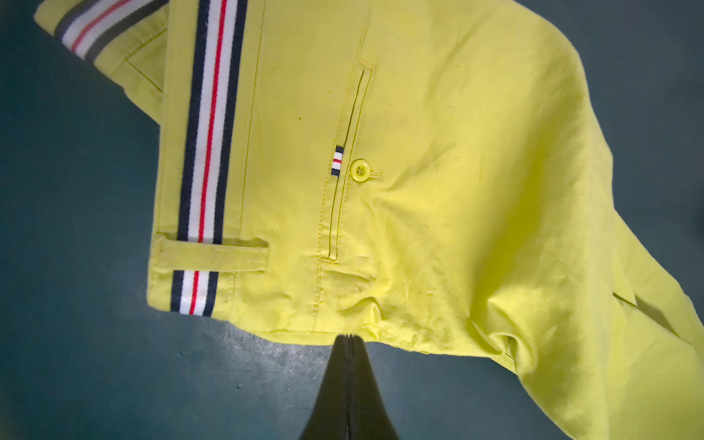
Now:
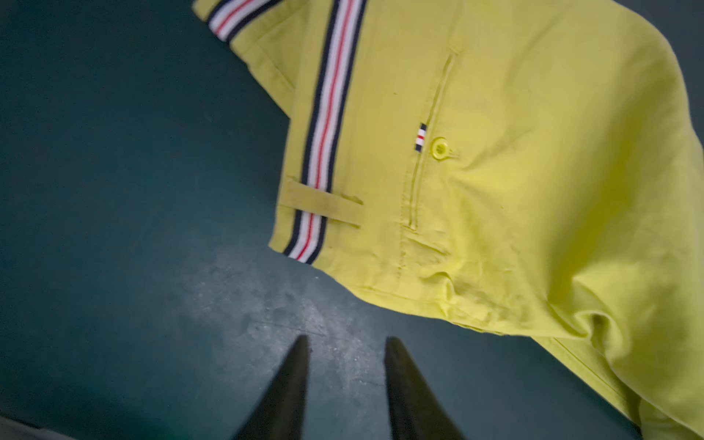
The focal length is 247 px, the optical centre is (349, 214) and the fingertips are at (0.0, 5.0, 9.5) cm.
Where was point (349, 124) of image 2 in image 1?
[238, 162]
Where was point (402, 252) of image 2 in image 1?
[319, 287]
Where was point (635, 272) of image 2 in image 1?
[538, 296]
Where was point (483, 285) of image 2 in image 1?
[410, 306]
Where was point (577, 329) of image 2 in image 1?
[494, 346]
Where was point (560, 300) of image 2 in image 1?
[479, 319]
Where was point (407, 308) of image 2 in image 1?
[331, 340]
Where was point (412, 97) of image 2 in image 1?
[322, 120]
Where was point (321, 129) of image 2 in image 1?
[201, 173]
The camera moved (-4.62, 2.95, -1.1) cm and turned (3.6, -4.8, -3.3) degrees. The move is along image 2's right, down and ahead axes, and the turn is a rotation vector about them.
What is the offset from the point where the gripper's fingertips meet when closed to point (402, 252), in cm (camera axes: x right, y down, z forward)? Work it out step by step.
Match in image 1: (319, 287)
Lens distortion: small
With the camera's turn undone = (319, 287) rotated by (-3.6, 4.8, 3.3) degrees = (335, 302)
Parallax in x = 335 - 402 = -67 px
Pixels from centre = 335 - 349 = -14 px
Depth = (focal length * move right - pixels from centre * move ahead) / parallax = (247 * (-4.62) - (-14) * (-1.1)) / (-67) = (-1141.14 - 15.4) / (-67) = -1156.54 / (-67) = 17.3 cm
Right of the camera ~ 3.7 cm
Down from the camera ~ 2.5 cm
From the fingertips = (right, down, depth) - fingertips = (3.7, 2.5, 17.3) - (0.0, 5.0, 9.5) = (3.7, -2.5, 7.8) cm
If I closed now, would that point be between the fingertips? no
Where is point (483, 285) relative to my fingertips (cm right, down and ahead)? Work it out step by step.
Match in image 1: (410, 306)
Lens distortion: small
With the camera's turn undone = (410, 306) rotated by (-3.6, 4.8, 3.3) degrees = (428, 331)
Parallax in x = 428 - 483 = -55 px
Pixels from centre = 428 - 349 = 79 px
Depth = (focal length * move right - pixels from centre * move ahead) / parallax = (247 * (-4.62) - 79 * (-1.1)) / (-55) = (-1141.14 - (-86.9)) / (-55) = -1054.24 / (-55) = 19.2 cm
Right of the camera ~ 10.5 cm
Down from the camera ~ 5.1 cm
From the fingertips = (right, down, depth) - fingertips = (10.5, 5.1, 19.2) - (0.0, 5.0, 9.5) = (10.5, 0.1, 9.7) cm
If I closed now, would that point be between the fingertips? no
